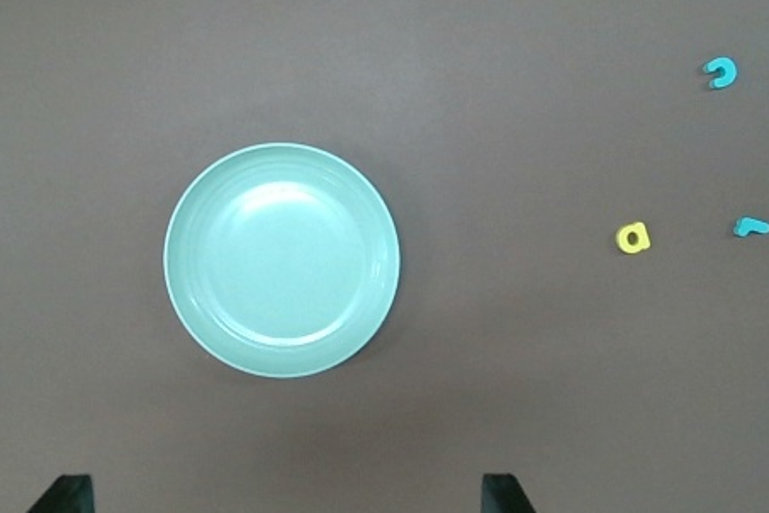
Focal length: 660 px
the round shallow pale mint-green plate at (282, 257)_width = 19.6 cm
the round shallow pale mint-green plate at (282, 257) depth value = 56.8 cm
